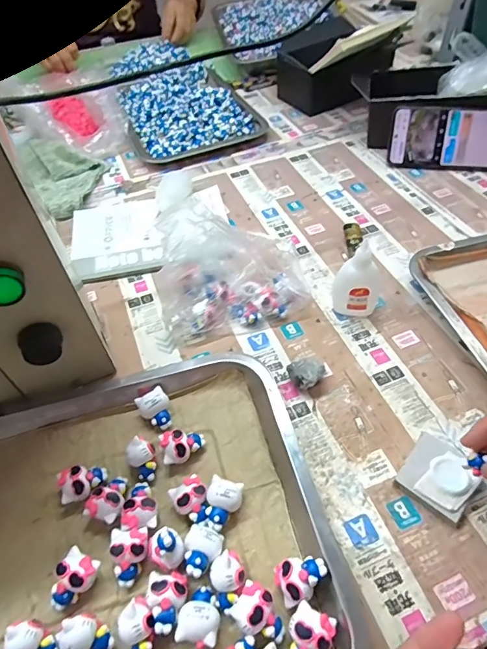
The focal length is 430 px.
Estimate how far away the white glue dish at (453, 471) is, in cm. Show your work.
Edge pixels: (442, 455), (459, 495)
True size ~ 3.2 cm
Size in the image = sqrt((459 - 442)**2 + (495 - 455)**2) = 43 px
Depth = focal length * true size / size in the image = 430 * 3.2 / 43 = 32.0 cm
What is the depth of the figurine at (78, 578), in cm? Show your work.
Edge pixels: (88, 555), (53, 608)
True size ~ 4.3 cm
Size in the image = sqrt((88 - 53)**2 + (608 - 555)**2) = 64 px
Depth = focal length * true size / size in the image = 430 * 4.3 / 64 = 28.9 cm
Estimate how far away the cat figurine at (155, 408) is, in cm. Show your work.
Edge pixels: (146, 392), (168, 429)
True size ~ 3.7 cm
Size in the image = sqrt((168 - 146)**2 + (429 - 392)**2) = 43 px
Depth = focal length * true size / size in the image = 430 * 3.7 / 43 = 37.0 cm
